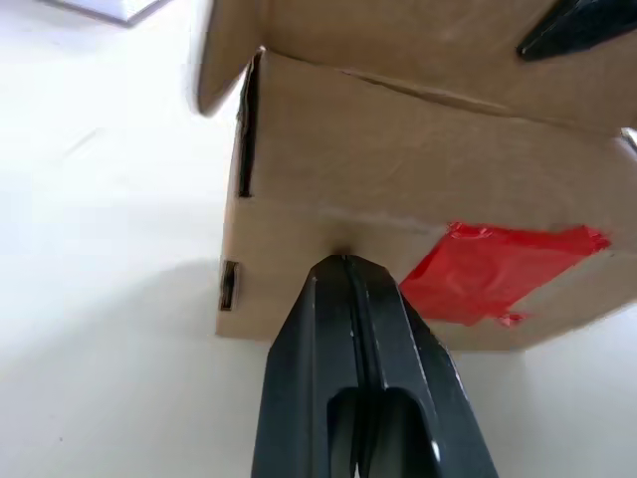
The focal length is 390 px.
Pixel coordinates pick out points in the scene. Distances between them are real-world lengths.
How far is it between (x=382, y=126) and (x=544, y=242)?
0.048m

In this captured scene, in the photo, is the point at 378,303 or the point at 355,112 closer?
the point at 378,303

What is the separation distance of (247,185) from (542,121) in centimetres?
9.8

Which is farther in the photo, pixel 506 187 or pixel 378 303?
pixel 506 187

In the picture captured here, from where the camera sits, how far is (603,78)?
0.111m

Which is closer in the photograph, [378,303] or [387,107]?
[378,303]

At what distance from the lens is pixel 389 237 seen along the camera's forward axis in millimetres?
89

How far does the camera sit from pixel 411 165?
0.094 metres

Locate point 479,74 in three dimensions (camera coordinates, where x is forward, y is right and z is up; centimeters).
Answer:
(11.0, 4.5, 4.7)

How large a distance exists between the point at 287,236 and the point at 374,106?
43mm

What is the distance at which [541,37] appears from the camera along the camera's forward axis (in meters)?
0.099

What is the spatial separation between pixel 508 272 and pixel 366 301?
2.07 inches

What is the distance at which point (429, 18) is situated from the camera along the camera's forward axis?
0.329ft

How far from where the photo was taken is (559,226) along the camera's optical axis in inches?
3.75

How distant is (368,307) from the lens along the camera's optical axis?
0.069m

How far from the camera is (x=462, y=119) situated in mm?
110

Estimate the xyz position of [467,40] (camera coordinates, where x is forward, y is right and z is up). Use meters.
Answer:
(0.104, 0.040, 0.054)

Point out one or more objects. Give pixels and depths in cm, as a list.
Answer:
- red tape (492, 271): 10.2 cm
